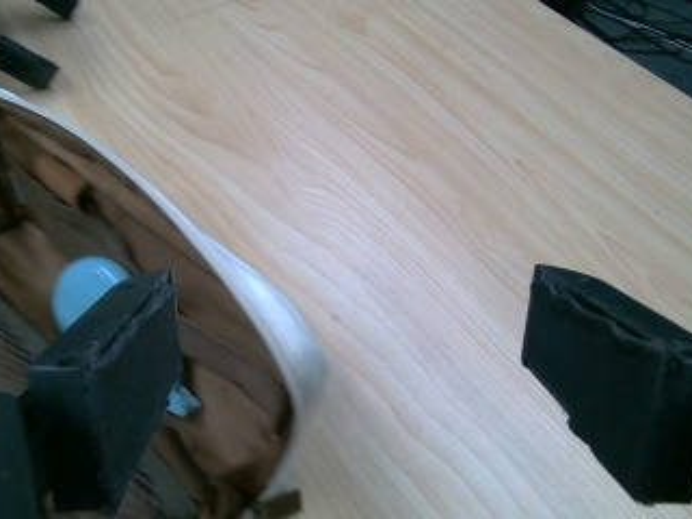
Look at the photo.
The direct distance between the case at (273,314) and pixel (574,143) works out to 0.301 m.
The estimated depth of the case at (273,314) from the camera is 0.150 m.
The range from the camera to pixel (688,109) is 0.395 m.
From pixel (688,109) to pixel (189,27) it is 0.412 m.
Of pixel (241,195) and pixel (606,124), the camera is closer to pixel (241,195).
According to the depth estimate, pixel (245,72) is 0.360 m from the camera.
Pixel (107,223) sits 0.192 m from the camera.
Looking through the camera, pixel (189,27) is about 0.383 m away.
